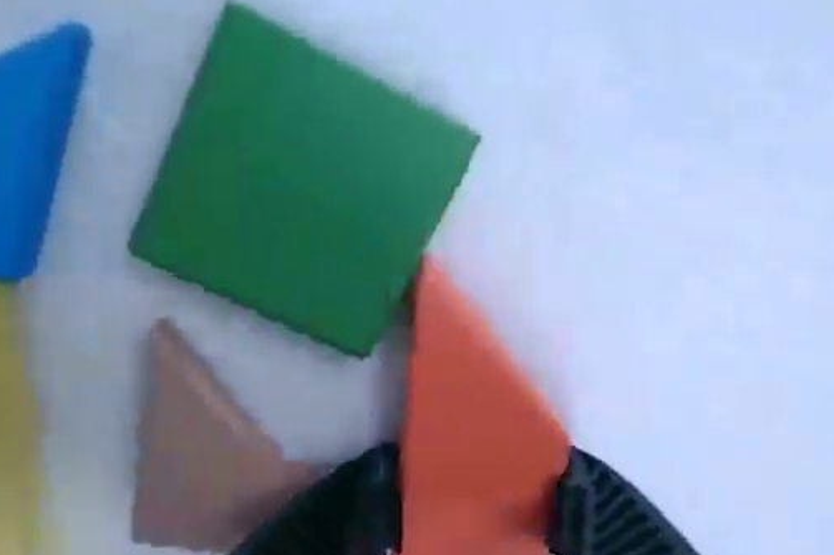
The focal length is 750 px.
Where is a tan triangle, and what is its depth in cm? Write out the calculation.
Location: (196, 456)
Opposite edges: (132, 517), (237, 402)
Size in the image = sqrt((237 - 132)^2 + (517 - 402)^2) = 156 px
Physical size ≈ 2.3 cm
Depth = focal length * physical size / size in the image = 750 * 2.3 / 156 = 11.1 cm
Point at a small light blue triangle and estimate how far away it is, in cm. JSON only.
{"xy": [14, 141], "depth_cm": 9.0}
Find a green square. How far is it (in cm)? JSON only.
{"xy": [305, 206], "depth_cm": 9.6}
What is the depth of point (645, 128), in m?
0.103
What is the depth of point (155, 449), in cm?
10.4
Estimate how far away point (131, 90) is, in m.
0.095
